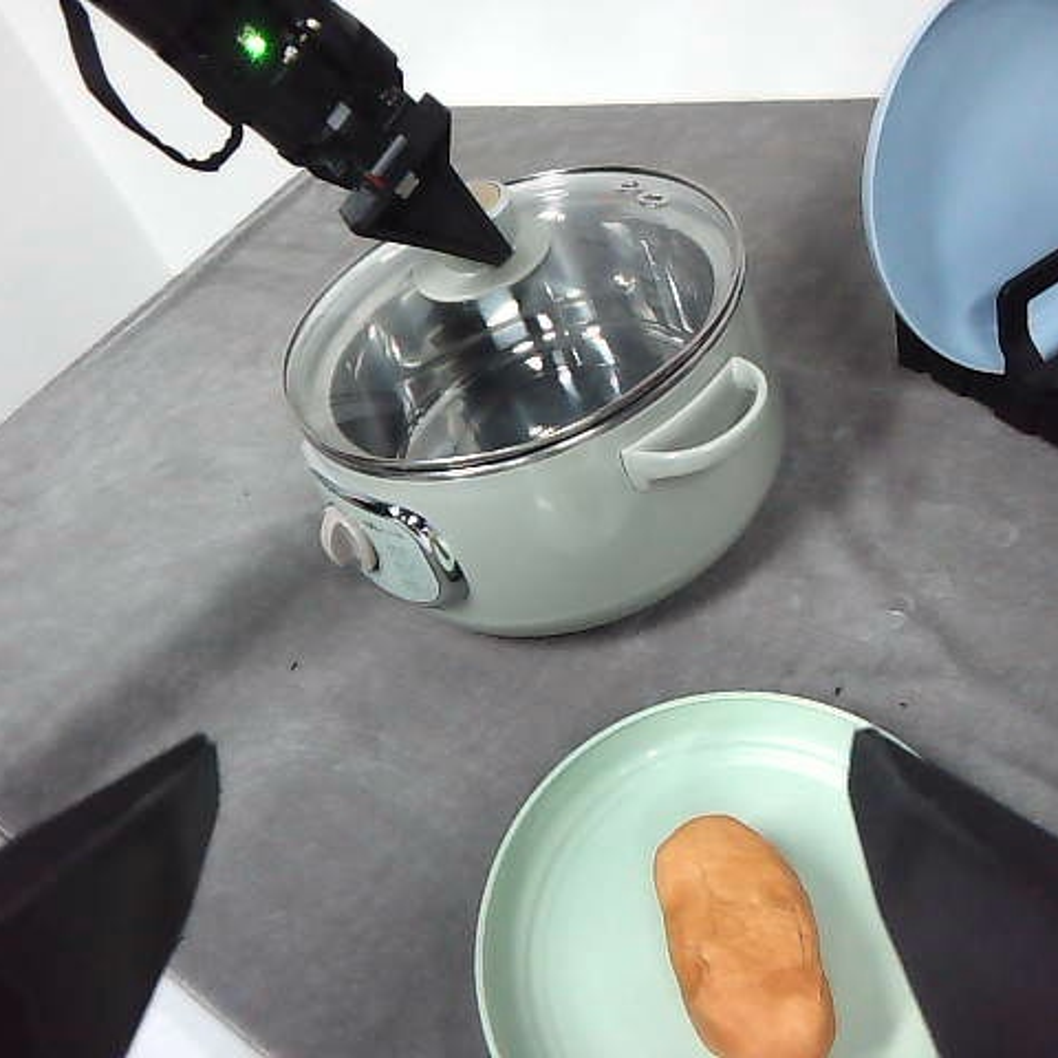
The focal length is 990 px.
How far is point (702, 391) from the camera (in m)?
0.438
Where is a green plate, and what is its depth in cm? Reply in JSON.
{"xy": [574, 904], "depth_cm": 41.4}
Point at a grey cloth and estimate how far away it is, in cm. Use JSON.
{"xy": [144, 574], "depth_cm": 67.2}
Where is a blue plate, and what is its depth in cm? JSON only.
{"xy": [1032, 157], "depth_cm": 51.5}
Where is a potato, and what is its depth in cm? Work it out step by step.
Position in the image: (746, 931)
Endpoints: (668, 956), (817, 925)
Size in pixels = √((817 − 668)² + (956 − 925)²) = 152 px
Real size ≈ 5.2 cm
Distance = focal length × real size / size in pixels = 990 × 5.2 / 152 = 33.9 cm
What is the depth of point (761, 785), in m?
0.425
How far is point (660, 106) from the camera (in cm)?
90.9
